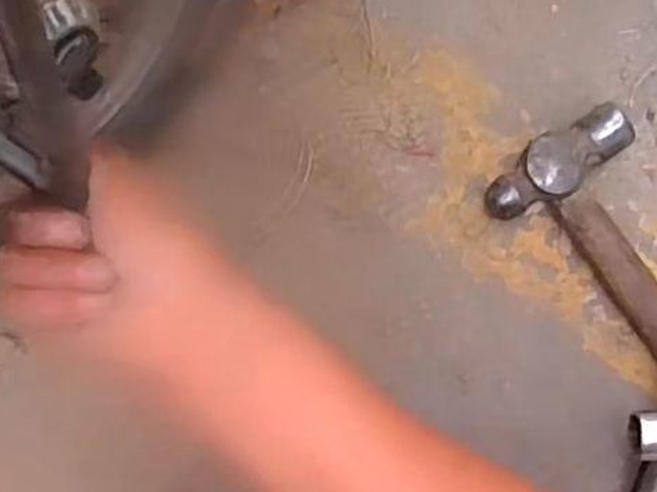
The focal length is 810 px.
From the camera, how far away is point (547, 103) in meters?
0.557

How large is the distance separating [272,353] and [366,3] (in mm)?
321

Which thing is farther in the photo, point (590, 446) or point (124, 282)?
point (590, 446)

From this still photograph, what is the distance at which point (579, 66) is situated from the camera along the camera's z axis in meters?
0.555

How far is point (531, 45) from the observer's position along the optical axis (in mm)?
560

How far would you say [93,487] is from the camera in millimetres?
599

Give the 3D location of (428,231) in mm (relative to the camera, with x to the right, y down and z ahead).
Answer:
(70, -10, 566)

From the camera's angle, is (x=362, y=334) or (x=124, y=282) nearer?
(x=124, y=282)

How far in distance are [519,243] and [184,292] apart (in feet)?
0.948

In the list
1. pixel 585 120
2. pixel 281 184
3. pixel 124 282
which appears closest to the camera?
pixel 124 282

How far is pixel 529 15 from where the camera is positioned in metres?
0.559

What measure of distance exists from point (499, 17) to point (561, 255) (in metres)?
0.175

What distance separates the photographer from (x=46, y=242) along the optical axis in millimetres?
348

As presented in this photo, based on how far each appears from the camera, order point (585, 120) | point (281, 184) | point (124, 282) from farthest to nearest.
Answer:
point (281, 184)
point (585, 120)
point (124, 282)

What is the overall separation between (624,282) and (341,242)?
0.646 feet

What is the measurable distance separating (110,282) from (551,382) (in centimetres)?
32.3

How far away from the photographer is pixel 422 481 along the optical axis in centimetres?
31.6

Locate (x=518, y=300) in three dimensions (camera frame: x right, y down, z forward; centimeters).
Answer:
(13.3, 3.9, 55.5)

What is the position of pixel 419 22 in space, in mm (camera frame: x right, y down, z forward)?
(65, -158, 570)

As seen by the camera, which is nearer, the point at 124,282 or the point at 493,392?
the point at 124,282

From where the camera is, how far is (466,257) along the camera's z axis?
561mm

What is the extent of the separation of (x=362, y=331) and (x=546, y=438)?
14.7 cm

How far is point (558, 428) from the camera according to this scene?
546 mm
